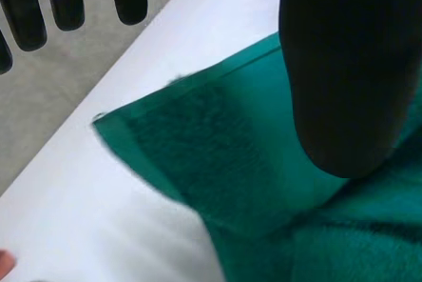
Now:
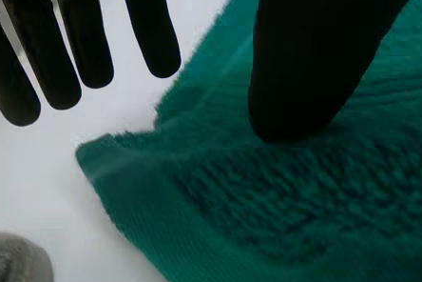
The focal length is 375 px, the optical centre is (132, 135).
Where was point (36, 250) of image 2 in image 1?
out of view
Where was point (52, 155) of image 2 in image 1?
[80, 224]
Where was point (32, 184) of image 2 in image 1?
[64, 244]
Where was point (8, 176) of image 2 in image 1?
[46, 235]
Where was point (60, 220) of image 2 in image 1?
[81, 275]
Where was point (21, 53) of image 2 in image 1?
[63, 124]
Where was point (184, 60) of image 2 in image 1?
hidden
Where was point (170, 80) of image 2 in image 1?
hidden
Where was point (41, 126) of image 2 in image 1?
[74, 197]
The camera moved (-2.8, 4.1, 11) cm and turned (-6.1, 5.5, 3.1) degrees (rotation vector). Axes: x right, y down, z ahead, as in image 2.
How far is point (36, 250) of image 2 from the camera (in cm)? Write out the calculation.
Same point in image 1: out of view, so can't triangulate
Depth ≈ 21.7 cm
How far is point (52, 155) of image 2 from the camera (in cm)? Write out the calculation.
Same point in image 1: (80, 224)
Lens distortion: small
Corrected for the turn = (80, 224) rotated by (6.1, -5.5, -3.1) degrees = (48, 187)
Parallax in y = 187 - 155 = 32 px
Pixels from centre = 187 - 135 = 52 px
Depth = (focal length * move down - pixels from centre * move ahead) / parallax = (375 * 4.1 - 52 * 11) / 32 = (1537.5 - 572) / 32 = 965.5 / 32 = 30.2 cm
